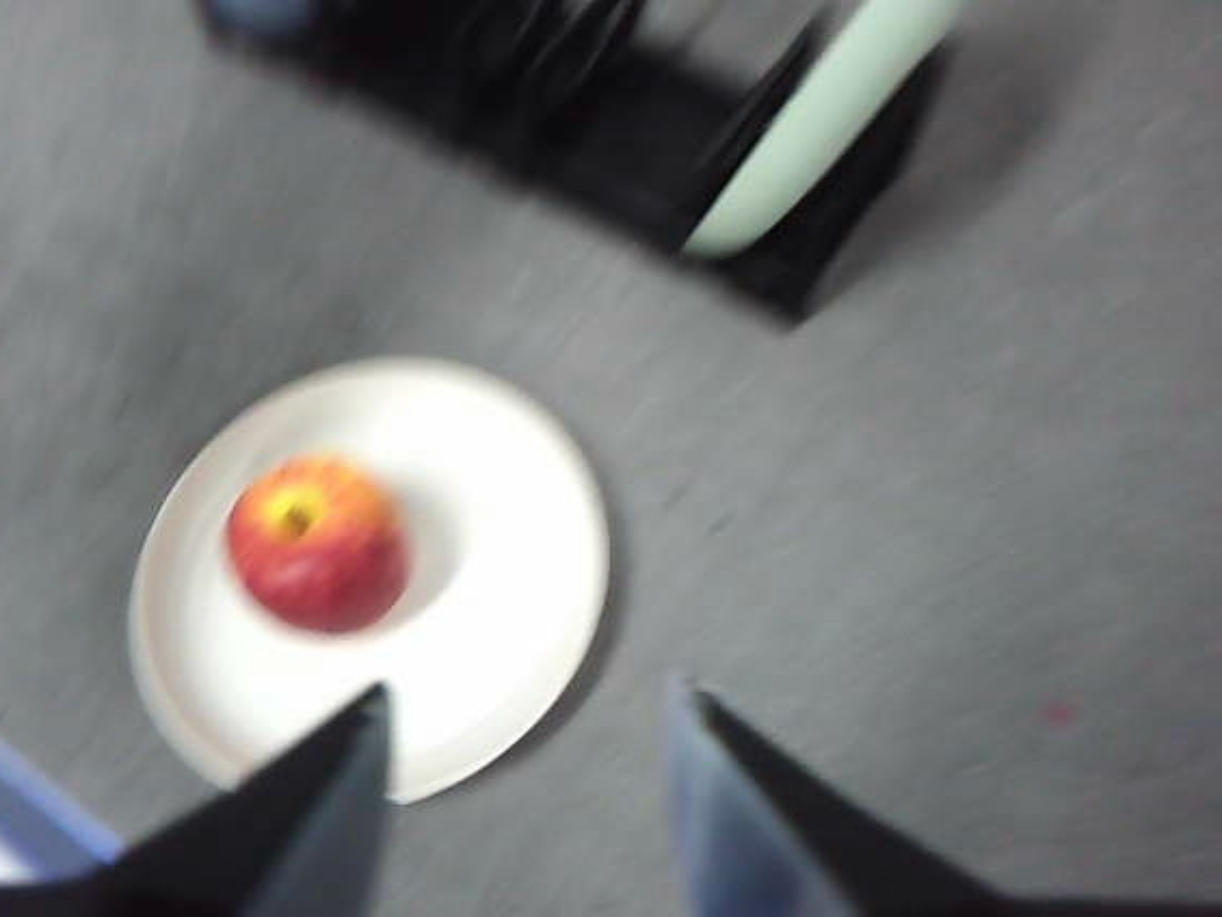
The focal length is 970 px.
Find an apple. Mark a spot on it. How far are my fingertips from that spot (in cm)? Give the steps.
Where the fingertips would meet: at (546, 704), depth ≈ 13.4 cm
Apple: at (319, 543), depth ≈ 37.9 cm
Forward = object depth − fingertip depth = 37.9 − 13.4 = 24.5 cm
Right of the fingertips ≈ -8.9 cm
Down from the fingertips ≈ -1.5 cm
Distance = √(forward² + right² + down²) = √(24.5² + (-8.9)² + (-1.5)²) = 26.1 cm
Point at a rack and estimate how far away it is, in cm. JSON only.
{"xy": [552, 96], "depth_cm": 51.1}
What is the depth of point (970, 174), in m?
0.531
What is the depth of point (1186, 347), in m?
0.477
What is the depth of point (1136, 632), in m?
0.416
